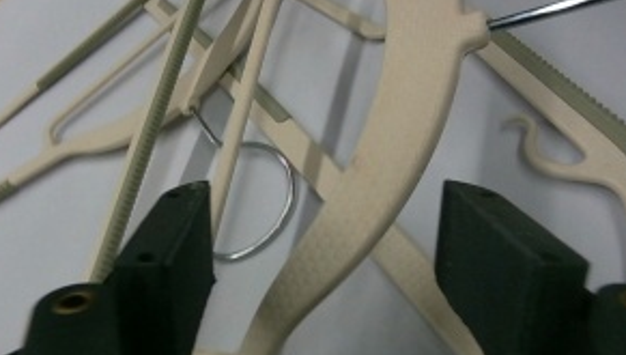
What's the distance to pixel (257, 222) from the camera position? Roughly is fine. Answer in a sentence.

It's about 17 centimetres away.

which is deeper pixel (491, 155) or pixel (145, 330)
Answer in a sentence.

The more distant is pixel (491, 155).

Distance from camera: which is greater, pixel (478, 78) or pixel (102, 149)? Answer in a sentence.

I think pixel (102, 149).

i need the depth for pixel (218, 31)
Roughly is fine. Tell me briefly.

Maybe 24 centimetres.

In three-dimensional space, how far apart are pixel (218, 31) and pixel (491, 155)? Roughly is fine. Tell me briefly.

Roughly 15 centimetres.

